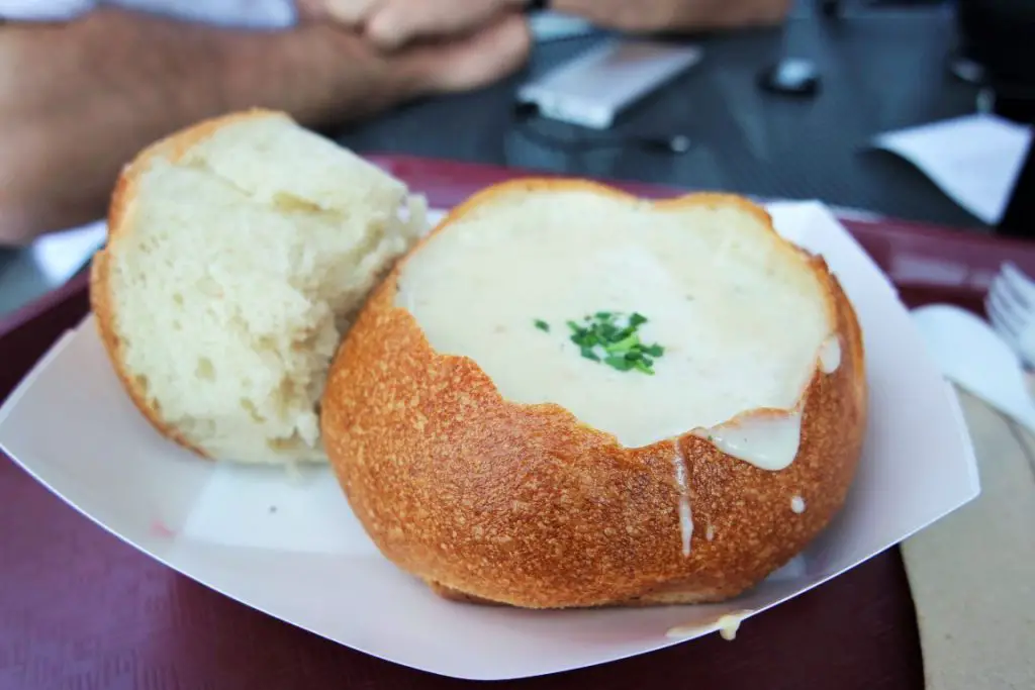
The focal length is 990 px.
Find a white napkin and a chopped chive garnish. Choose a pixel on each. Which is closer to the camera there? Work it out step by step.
White napkin: at (966, 160), depth ≈ 49.8 cm
Chopped chive garnish: at (612, 340), depth ≈ 29.3 cm
Compare the depths: 29.3 < 49.8
Closer to the camera: chopped chive garnish
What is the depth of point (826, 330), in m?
0.293
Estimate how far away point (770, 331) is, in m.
0.298
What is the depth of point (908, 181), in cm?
49.7
